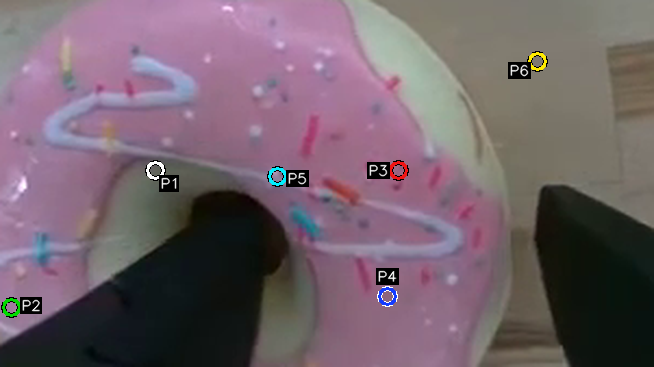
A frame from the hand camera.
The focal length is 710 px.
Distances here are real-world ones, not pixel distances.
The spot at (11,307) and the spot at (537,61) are 0.090 m apart.
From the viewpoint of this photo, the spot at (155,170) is 0.098 m away.
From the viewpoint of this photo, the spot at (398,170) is 0.091 m away.
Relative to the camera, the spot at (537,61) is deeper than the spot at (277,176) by 0.021 m.
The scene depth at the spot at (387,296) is 0.099 m.
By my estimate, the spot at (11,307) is 0.108 m from the camera.
